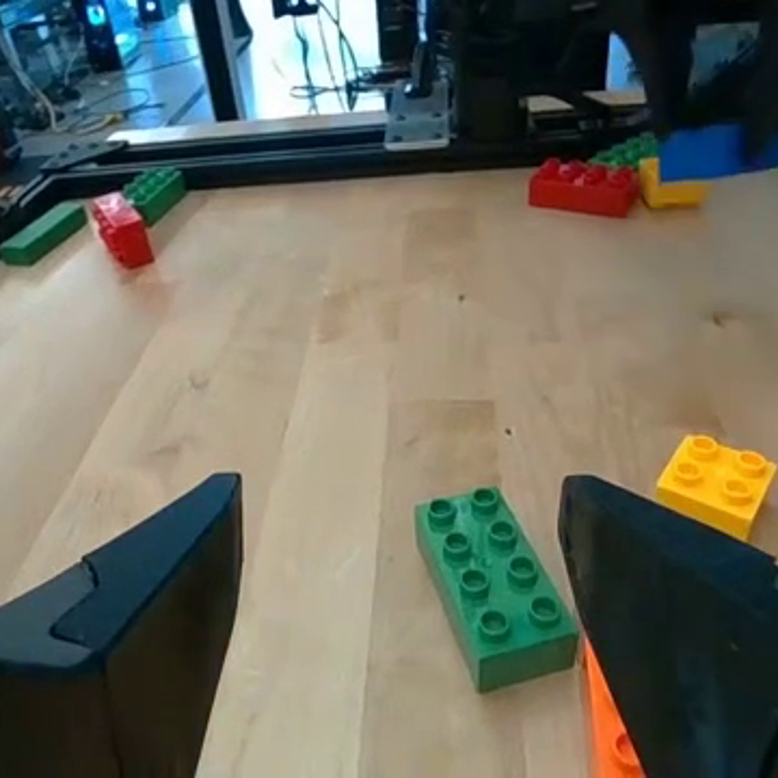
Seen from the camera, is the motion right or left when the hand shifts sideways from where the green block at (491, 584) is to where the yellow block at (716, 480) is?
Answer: Right
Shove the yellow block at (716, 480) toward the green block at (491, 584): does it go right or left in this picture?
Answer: Left
